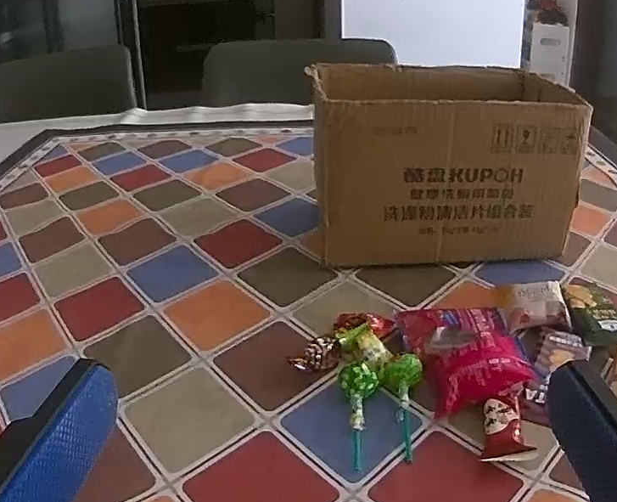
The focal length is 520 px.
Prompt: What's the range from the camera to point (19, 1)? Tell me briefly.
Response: Maybe 163.3 cm.

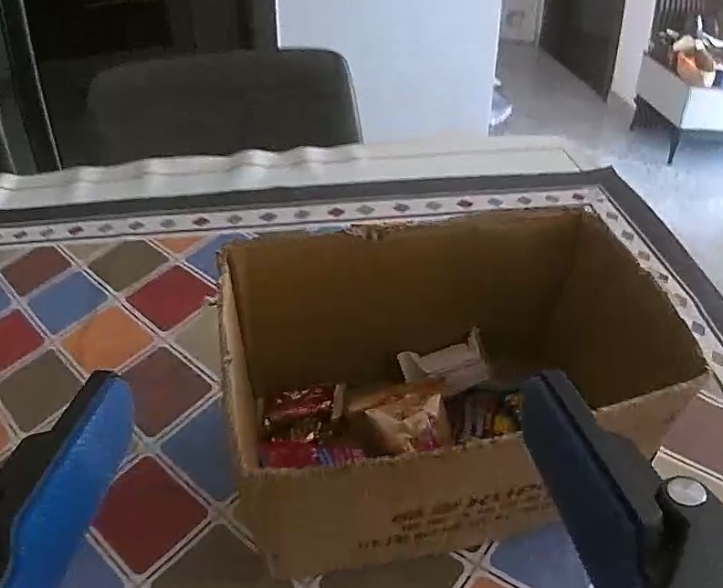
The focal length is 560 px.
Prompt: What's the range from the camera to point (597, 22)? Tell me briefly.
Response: Maybe 277.2 cm.

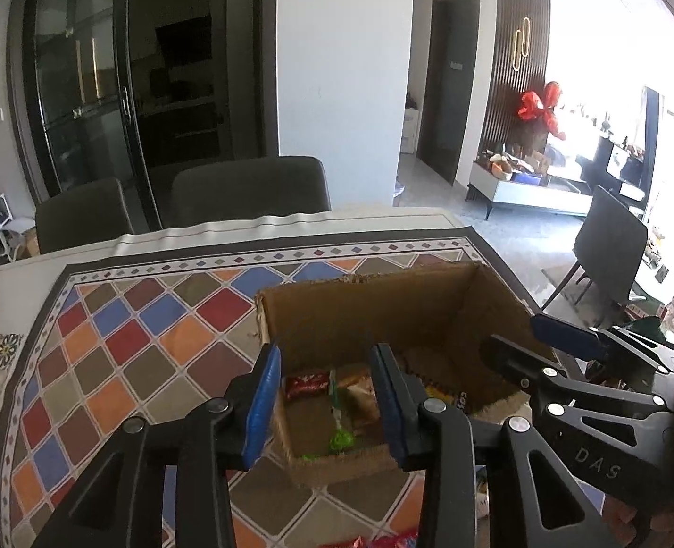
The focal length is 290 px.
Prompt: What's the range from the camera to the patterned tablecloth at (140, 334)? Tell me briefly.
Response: Maybe 36.2 cm.

